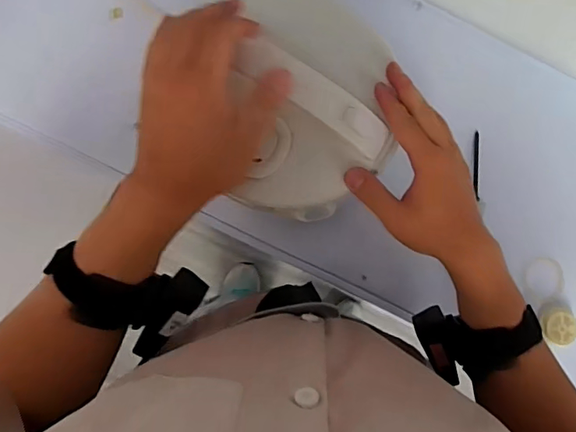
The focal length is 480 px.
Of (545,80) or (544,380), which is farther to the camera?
(545,80)

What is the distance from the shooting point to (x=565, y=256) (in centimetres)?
61.8

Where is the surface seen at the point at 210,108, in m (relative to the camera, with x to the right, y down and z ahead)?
(-0.053, -0.077, 0.354)

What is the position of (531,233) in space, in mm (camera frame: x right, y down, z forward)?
(350, 26, 648)

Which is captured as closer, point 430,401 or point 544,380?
point 430,401

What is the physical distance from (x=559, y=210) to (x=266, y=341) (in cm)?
48.0

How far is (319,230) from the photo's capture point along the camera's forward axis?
0.60 m

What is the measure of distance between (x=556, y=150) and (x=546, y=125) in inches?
1.54

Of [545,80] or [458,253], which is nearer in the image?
[458,253]

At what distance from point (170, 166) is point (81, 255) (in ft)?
0.29

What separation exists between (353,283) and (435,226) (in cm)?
23.5

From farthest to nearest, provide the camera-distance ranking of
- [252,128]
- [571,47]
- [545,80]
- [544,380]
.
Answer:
[571,47] > [545,80] > [544,380] > [252,128]

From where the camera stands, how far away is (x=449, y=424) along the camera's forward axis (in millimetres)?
297

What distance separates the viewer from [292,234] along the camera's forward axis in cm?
60.7

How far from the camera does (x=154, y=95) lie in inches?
14.38

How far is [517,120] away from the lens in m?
0.66

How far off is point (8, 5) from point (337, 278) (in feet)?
1.83

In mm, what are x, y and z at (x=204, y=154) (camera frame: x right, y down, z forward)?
(-58, -45, 362)

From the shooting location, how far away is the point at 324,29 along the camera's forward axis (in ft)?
1.44

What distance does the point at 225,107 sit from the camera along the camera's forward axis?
35.7cm

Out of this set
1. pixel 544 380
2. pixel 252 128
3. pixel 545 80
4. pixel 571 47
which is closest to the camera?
pixel 252 128

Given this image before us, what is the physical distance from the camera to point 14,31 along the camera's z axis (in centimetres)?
69.0

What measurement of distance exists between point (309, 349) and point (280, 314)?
0.06 m
